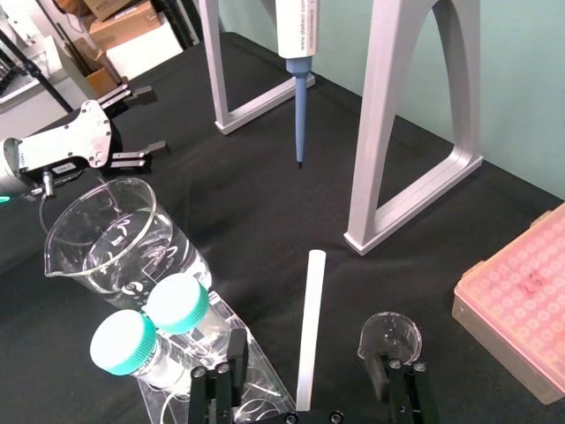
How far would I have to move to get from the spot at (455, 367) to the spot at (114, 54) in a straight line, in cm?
Best guess: 167.7cm.
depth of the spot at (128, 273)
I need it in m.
Roughly 0.258m from the viewpoint.
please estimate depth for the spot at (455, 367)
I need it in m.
About 0.252m from the camera.
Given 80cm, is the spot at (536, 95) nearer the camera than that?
Yes
